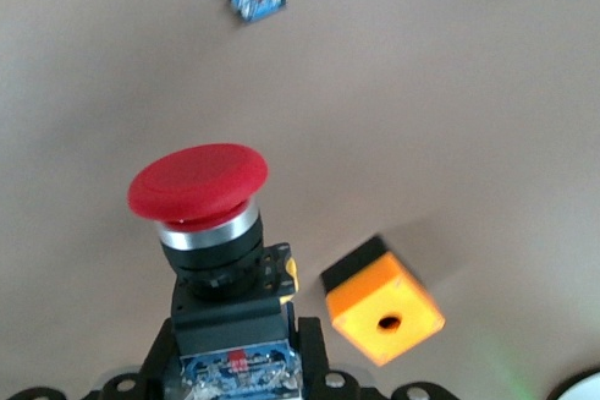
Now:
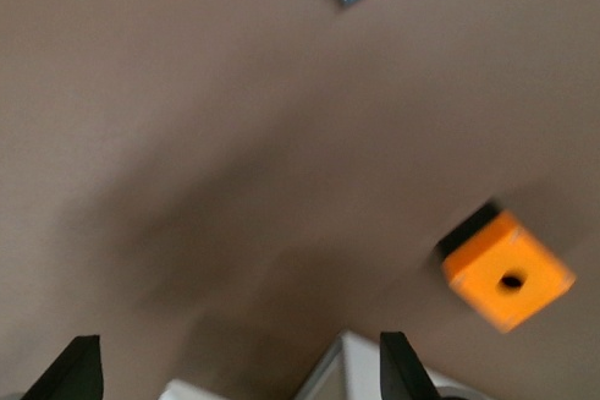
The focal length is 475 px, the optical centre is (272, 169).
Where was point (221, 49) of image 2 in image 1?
[91, 54]
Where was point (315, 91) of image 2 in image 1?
[203, 113]
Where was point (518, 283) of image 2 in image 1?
[395, 322]
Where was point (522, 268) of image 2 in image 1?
[399, 312]
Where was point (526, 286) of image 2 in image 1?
[401, 328]
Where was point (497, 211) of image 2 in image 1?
[382, 251]
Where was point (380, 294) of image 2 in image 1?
hidden
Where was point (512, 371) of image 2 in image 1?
[378, 386]
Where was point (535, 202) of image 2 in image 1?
[418, 239]
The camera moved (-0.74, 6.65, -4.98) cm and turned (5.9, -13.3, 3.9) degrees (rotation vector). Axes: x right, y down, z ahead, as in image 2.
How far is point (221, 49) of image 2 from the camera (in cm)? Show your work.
Match in image 1: (91, 54)
Lens distortion: small
With the camera's turn undone = (91, 54) rotated by (-5.9, 13.3, -3.9) degrees = (206, 118)
Parallax in y = 118 - 49 = 69 px
Pixels from centre = 118 - 169 = -51 px
Depth = (focal length · move down - pixels from centre · move ahead) / parallax = (475 · 6.65 - (-51) · (-4.98)) / 69 = (3158.75 - 253.98) / 69 = 2904.77 / 69 = 42.1 cm
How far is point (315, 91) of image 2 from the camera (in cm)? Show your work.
Match in image 1: (203, 113)
Lens distortion: small
With the camera's turn undone = (203, 113) rotated by (-5.9, 13.3, -3.9) degrees = (312, 164)
Parallax in y = 164 - 91 = 73 px
Pixels from centre = 164 - 169 = -5 px
Depth = (focal length · move down - pixels from centre · move ahead) / parallax = (475 · 6.65 - (-5) · (-4.98)) / 73 = (3158.75 - 24.9) / 73 = 3133.85 / 73 = 42.9 cm
